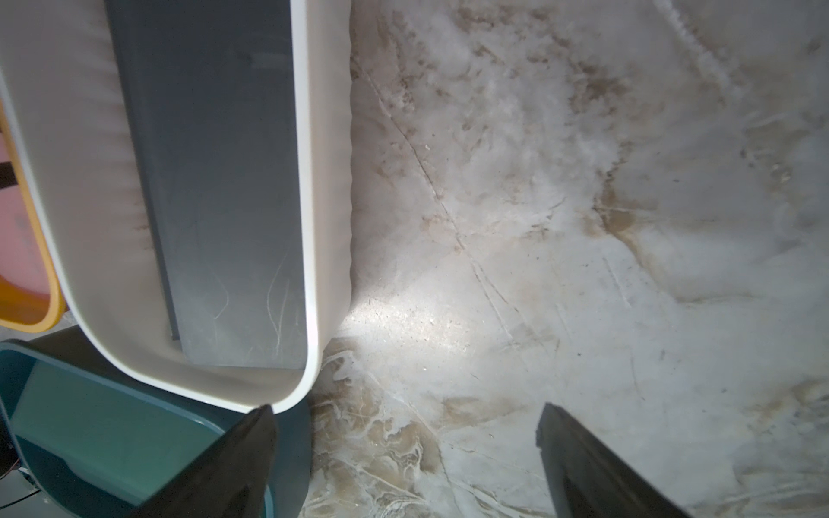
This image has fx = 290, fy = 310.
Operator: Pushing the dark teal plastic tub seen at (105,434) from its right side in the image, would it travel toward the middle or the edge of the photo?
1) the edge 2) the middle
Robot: 1
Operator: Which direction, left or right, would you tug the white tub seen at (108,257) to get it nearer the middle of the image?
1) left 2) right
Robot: 2
